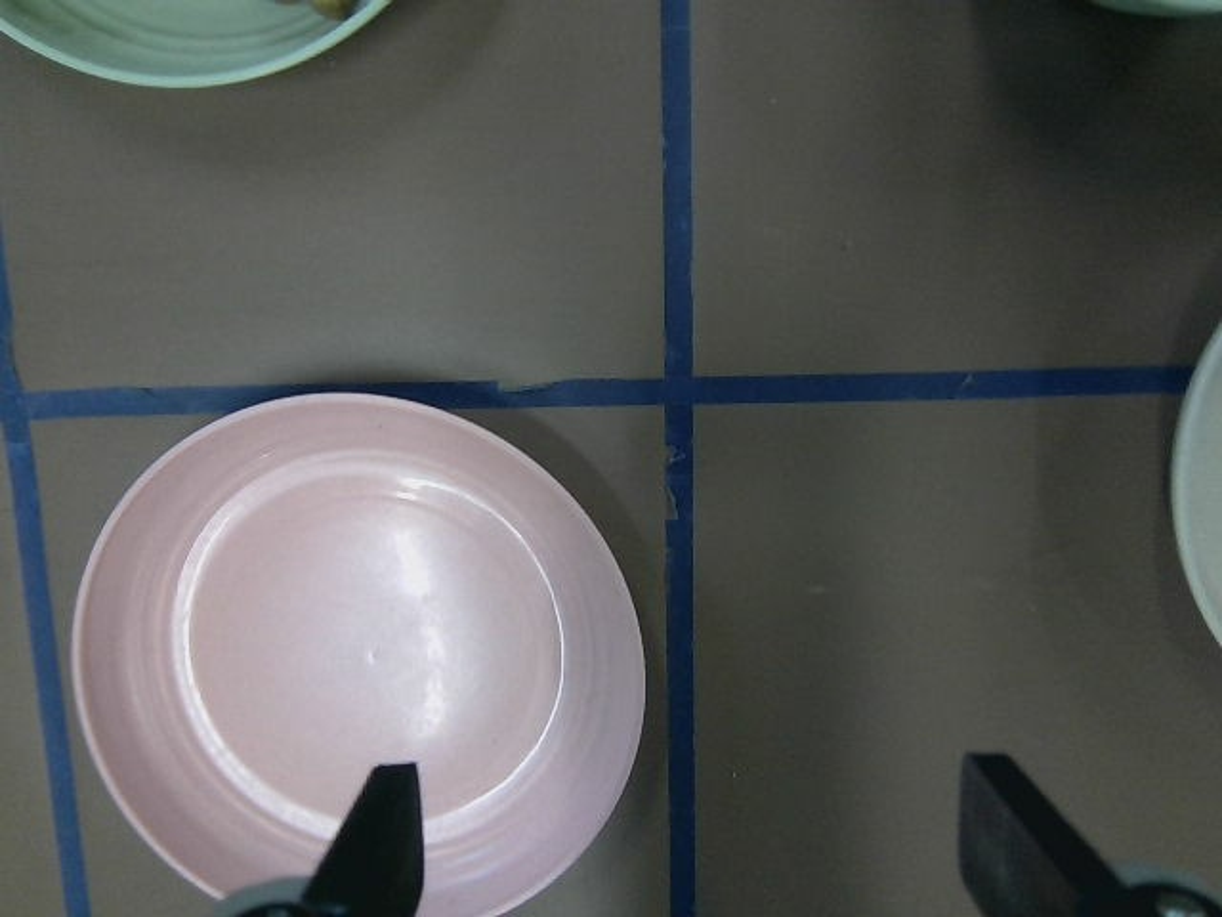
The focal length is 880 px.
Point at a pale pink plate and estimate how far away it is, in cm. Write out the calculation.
Position in the image: (340, 583)
Endpoints: (74, 623), (642, 680)
Span in pixels = √((642 − 74)² + (680 − 623)²) = 571 px
True span ≈ 18.7 cm
Distance = focal length × true span / span in pixels = 880 × 18.7 / 571 = 28.8 cm
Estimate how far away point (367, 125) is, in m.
0.27
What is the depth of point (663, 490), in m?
0.28
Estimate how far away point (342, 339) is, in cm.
27.9
